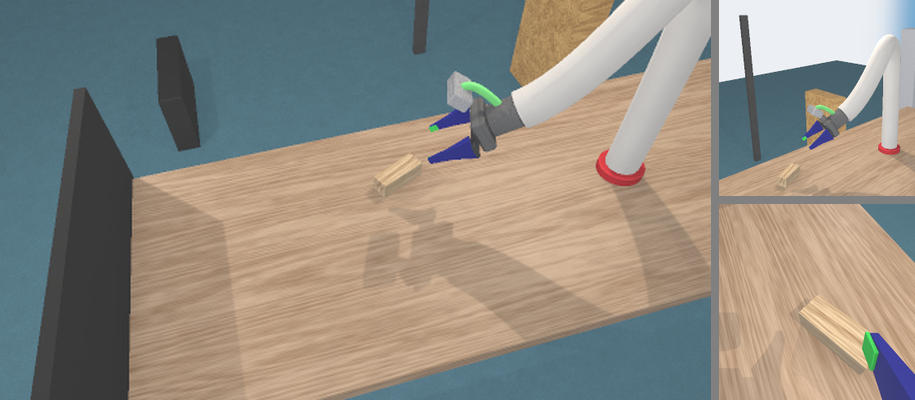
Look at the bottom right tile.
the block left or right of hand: right
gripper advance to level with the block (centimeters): 10
